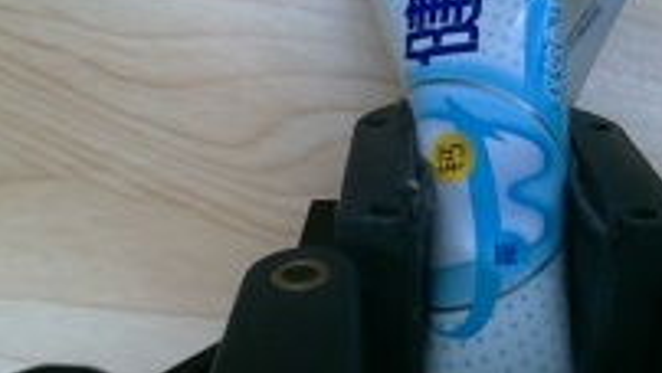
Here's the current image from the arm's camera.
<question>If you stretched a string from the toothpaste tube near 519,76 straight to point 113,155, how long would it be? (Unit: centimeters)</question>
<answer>about 8.6 cm</answer>
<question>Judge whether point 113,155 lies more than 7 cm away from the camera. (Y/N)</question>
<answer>Y</answer>
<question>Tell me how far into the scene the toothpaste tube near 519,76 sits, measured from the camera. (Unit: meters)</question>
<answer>about 0.081 m</answer>
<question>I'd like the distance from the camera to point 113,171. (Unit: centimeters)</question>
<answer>about 14.0 cm</answer>
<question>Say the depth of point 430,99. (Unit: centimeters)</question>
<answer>about 8.5 cm</answer>
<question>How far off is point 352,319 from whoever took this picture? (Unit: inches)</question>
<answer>about 2.6 in</answer>
